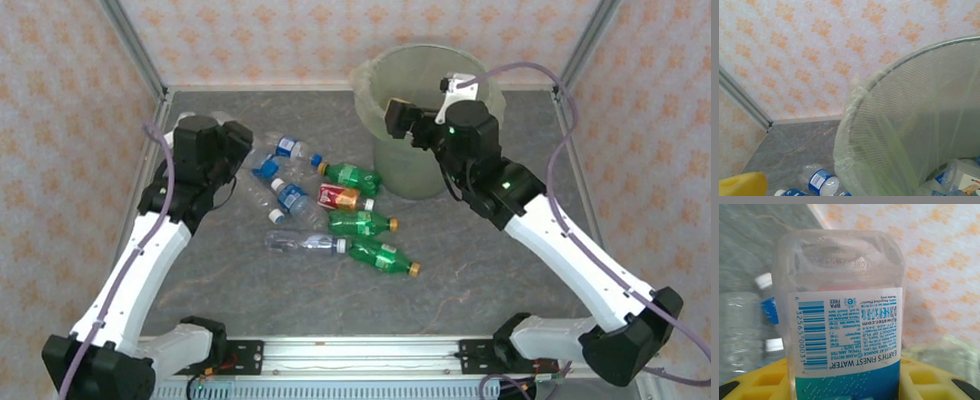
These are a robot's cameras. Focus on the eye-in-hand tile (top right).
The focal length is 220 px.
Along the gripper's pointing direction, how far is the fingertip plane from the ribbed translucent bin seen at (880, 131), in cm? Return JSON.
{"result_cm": 18.1}
